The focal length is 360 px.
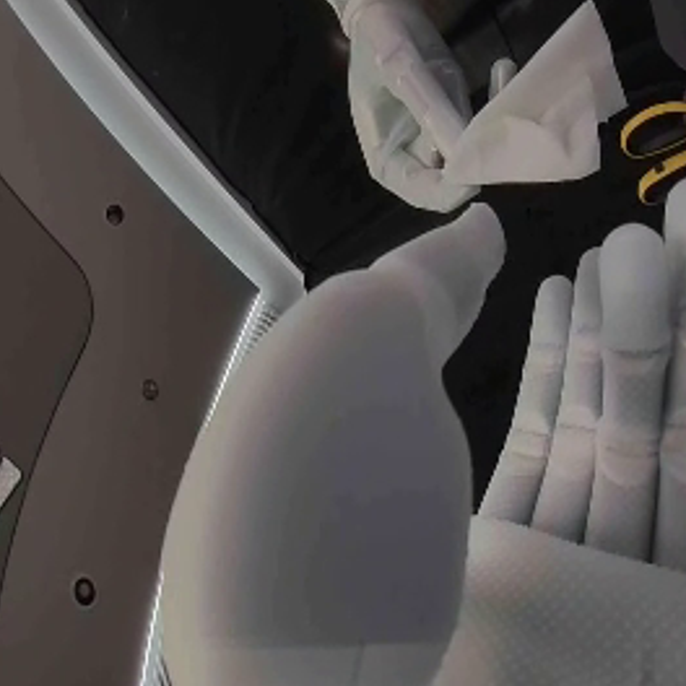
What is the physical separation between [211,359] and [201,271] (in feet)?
0.936

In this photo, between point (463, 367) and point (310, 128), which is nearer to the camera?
point (463, 367)

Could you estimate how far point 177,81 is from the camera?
121.5 centimetres

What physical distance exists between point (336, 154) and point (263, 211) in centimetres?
45.6

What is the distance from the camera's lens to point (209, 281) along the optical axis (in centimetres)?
144.0

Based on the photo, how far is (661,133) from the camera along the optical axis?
0.618 ft

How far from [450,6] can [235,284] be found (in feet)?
3.816

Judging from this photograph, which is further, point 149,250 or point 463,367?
point 149,250

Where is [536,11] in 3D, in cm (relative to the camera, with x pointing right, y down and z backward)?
(49.0, -78.3, -73.8)

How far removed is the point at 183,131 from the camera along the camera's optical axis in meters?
1.372

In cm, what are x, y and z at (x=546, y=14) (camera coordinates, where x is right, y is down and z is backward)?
(51.9, -77.8, -72.8)

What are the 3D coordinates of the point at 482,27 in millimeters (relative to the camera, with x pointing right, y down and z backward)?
(363, -778, -852)

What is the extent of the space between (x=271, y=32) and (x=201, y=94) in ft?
1.252

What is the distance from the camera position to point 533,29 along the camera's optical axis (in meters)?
0.775

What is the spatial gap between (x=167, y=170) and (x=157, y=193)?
92 mm

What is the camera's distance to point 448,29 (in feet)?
2.948

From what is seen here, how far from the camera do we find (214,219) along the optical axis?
147.3 cm

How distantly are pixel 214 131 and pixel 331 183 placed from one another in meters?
0.517

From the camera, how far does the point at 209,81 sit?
118.5 centimetres

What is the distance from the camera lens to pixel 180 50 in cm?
111.6
